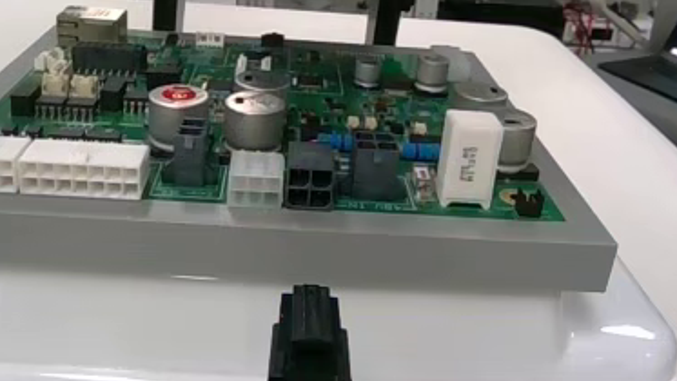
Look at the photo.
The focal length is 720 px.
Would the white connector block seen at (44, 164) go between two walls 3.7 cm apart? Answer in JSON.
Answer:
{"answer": true}
